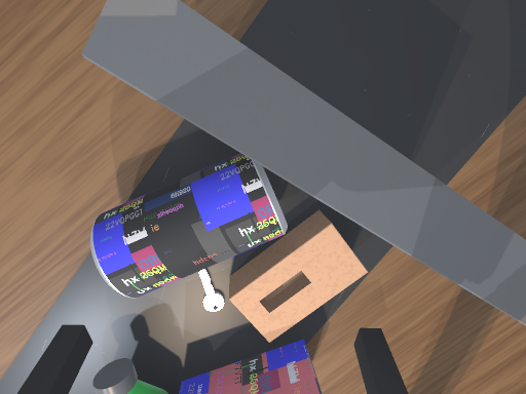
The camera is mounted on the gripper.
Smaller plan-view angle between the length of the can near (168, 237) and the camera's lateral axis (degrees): 23 deg
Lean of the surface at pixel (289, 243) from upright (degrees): 0 deg
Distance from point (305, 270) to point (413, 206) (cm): 16.1 cm
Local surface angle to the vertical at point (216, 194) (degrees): 56 deg
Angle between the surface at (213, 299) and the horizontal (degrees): 2 deg
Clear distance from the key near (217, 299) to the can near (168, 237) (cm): 2.3 cm
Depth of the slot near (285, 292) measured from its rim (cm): 1.6 cm
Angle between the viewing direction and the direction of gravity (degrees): 15 deg
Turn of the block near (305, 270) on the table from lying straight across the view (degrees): 37 deg
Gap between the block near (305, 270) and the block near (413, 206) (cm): 1.9 cm
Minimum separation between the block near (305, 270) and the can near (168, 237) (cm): 1.7 cm
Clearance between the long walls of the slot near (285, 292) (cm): 1.4 cm
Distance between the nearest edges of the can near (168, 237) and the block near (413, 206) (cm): 0.4 cm
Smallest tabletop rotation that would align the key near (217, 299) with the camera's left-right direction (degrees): 85 deg
